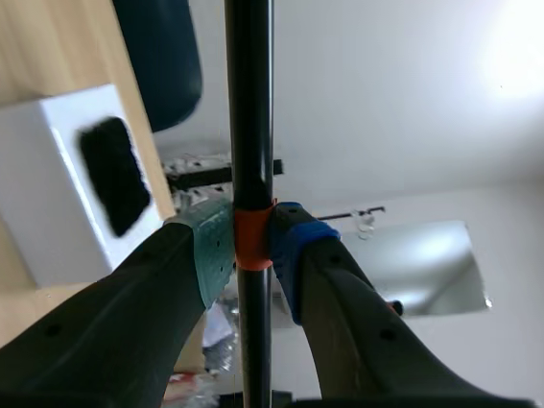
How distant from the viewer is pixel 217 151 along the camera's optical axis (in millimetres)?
2037

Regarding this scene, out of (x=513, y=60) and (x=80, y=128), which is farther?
(x=513, y=60)

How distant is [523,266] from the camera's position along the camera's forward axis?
2.347 metres

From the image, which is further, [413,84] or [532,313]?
[532,313]

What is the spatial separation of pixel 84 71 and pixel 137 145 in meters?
0.128

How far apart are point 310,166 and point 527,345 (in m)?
1.687

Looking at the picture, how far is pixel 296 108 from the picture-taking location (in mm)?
1754

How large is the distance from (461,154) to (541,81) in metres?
0.594

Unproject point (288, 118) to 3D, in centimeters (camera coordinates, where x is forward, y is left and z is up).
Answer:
(181.4, -7.9, 41.2)

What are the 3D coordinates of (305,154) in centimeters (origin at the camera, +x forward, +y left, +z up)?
(207.5, -18.6, 27.5)

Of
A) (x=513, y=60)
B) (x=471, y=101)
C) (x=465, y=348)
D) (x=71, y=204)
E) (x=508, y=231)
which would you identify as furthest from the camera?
(x=508, y=231)

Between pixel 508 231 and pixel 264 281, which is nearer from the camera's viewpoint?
pixel 264 281

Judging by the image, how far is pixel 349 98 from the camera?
170.7cm

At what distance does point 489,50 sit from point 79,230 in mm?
1720

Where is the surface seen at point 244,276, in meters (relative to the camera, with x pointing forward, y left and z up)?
(0.131, 0.010, -0.025)

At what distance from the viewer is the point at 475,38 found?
1.445 meters

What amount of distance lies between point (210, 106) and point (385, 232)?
4.987 feet

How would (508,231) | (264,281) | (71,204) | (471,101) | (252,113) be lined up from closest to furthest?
(252,113) → (264,281) → (71,204) → (471,101) → (508,231)

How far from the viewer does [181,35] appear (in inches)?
23.98

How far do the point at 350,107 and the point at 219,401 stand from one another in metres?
1.700

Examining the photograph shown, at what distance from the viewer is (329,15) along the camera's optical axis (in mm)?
1340

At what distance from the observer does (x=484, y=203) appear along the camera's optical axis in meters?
2.553

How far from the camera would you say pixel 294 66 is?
5.045ft
